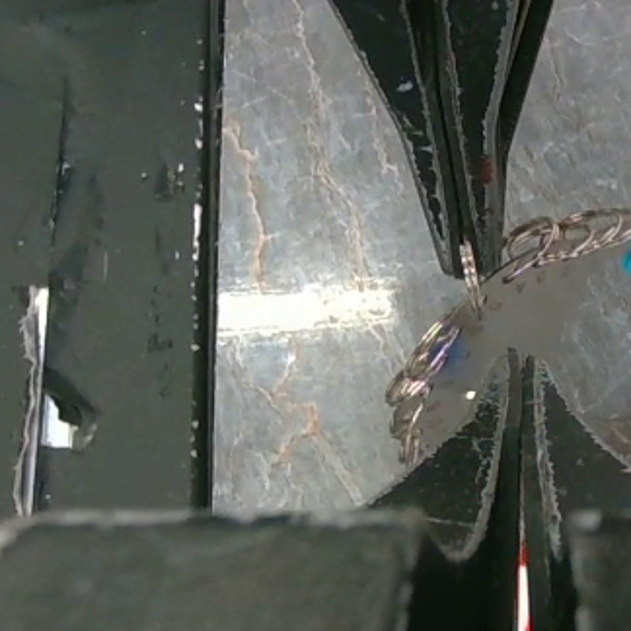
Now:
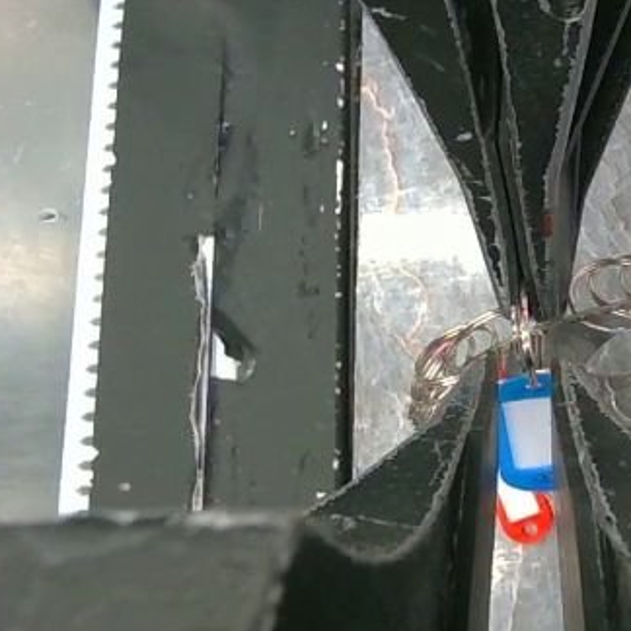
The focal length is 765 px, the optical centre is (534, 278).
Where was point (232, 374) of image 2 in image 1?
[67, 442]
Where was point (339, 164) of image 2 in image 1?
[197, 208]
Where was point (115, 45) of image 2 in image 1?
out of view
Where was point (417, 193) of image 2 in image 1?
[284, 238]
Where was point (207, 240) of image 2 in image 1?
[40, 291]
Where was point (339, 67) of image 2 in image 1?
[198, 107]
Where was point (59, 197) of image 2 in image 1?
out of view
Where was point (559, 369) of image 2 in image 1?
moved
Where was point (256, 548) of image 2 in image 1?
on the gripper
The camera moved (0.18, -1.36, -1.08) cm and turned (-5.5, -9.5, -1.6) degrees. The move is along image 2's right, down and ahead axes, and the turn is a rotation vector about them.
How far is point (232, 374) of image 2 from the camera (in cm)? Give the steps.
Same point in image 1: (67, 442)
Lens distortion: small
Corrected for the turn = (67, 442) rotated by (5.5, 9.5, 1.6) degrees = (229, 346)
Parallax in y = 346 − 374 = -28 px
Pixels from centre = 346 − 278 = 68 px
Depth = (focal length × move down − pixels from centre × move ahead) ÷ parallax = (765 × (-1.36) − 68 × (-1.08)) ÷ (-28) = (-1040.4 − (-73.44)) ÷ (-28) = -966.96 ÷ (-28) = 34.5 cm
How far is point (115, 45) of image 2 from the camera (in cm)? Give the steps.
Same point in image 1: out of view, so can't triangulate
Depth by eye ≈ 38.2 cm
